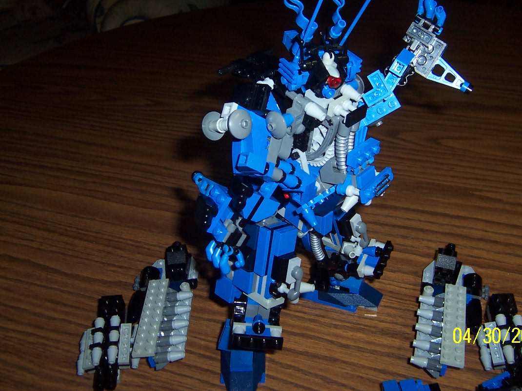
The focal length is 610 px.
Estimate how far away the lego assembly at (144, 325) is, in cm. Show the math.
Opposite edges: (76, 370), (198, 278)
Real size ≈ 12.6 cm
Size in pixels = √((198 − 76)² + (370 − 278)²) = 153 px
Depth = focal length × real size ÷ size in pixels = 610 × 12.6 ÷ 153 = 50.2 cm
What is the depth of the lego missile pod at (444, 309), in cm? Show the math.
Opposite edges: (454, 245), (430, 375)
Real size ≈ 10.5 cm
Size in pixels = √((454 − 430)² + (375 − 245)²) = 132 px
Depth = focal length × real size ÷ size in pixels = 610 × 10.5 ÷ 132 = 48.5 cm
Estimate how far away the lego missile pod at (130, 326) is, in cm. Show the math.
Opposite edges: (76, 373), (197, 283)
Real size ≈ 12.5 cm
Size in pixels = √((197 − 76)² + (373 − 283)²) = 151 px
Depth = focal length × real size ÷ size in pixels = 610 × 12.5 ÷ 151 = 50.5 cm
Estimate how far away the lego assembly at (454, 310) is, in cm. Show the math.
Opposite edges: (455, 245), (430, 375)
Real size ≈ 10.6 cm
Size in pixels = √((455 − 430)² + (375 − 245)²) = 132 px
Depth = focal length × real size ÷ size in pixels = 610 × 10.6 ÷ 132 = 49.0 cm
